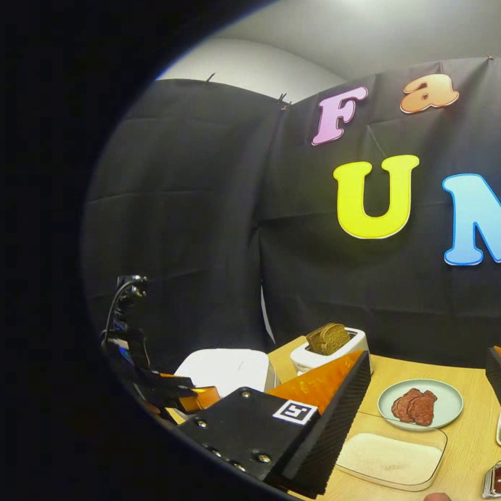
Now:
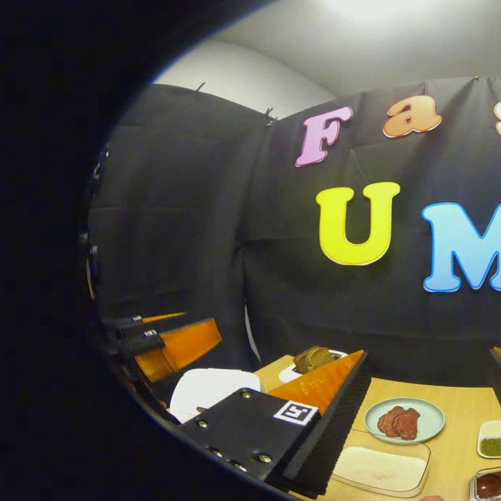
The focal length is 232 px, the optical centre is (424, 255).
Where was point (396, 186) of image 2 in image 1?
[414, 159]
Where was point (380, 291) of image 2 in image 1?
[399, 265]
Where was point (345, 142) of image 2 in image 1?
[361, 120]
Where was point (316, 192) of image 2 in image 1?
[333, 168]
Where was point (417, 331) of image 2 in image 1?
[437, 307]
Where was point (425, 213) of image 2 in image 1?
[445, 184]
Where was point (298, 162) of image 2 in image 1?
[315, 141]
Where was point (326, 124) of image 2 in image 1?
[341, 104]
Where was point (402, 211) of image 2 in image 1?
[422, 184]
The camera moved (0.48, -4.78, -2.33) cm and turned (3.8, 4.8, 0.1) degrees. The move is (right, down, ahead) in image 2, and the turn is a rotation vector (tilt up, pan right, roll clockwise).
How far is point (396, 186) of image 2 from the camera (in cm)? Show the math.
Same point in image 1: (414, 159)
Lens distortion: too large to triangulate
Depth ≈ 74.7 cm
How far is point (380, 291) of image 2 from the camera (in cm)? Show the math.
Same point in image 1: (399, 265)
Lens distortion: too large to triangulate
Depth ≈ 73.7 cm
